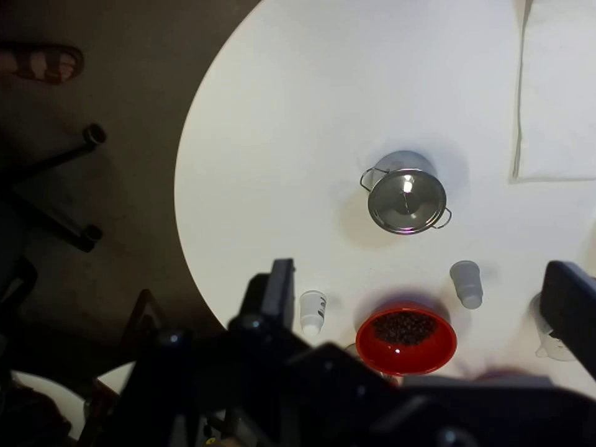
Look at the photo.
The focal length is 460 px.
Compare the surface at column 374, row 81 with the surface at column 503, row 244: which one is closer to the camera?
The surface at column 374, row 81.
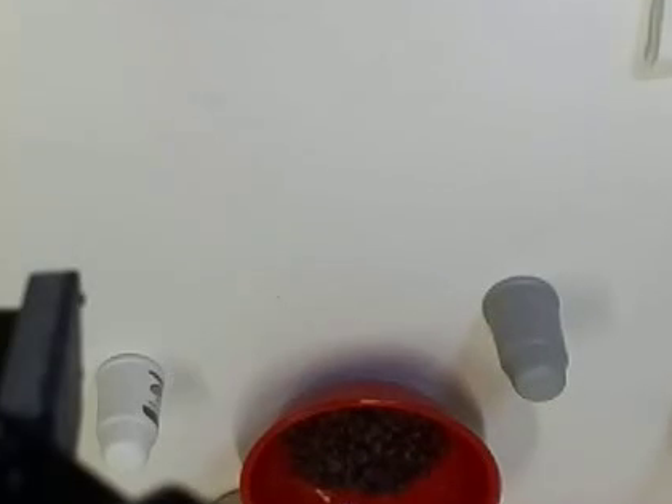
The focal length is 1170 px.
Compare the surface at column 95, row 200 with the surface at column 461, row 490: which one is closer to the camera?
The surface at column 95, row 200.
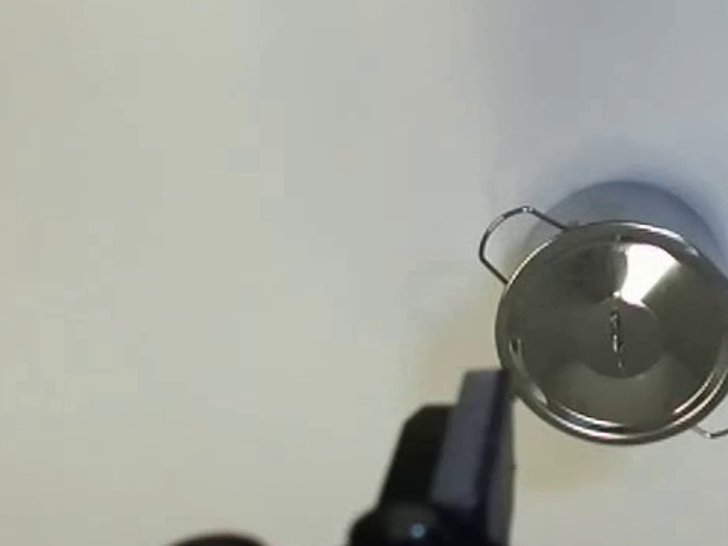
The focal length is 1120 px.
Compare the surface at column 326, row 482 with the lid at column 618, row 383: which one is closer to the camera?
The lid at column 618, row 383.
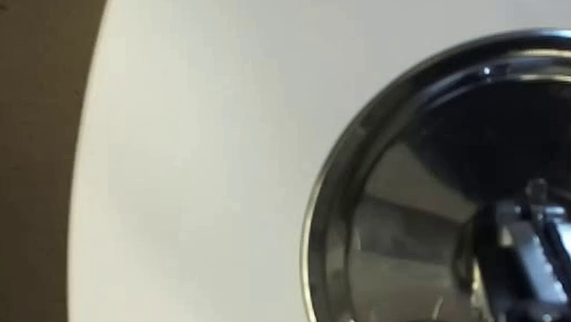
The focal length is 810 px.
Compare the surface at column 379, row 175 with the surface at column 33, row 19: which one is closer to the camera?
The surface at column 379, row 175.
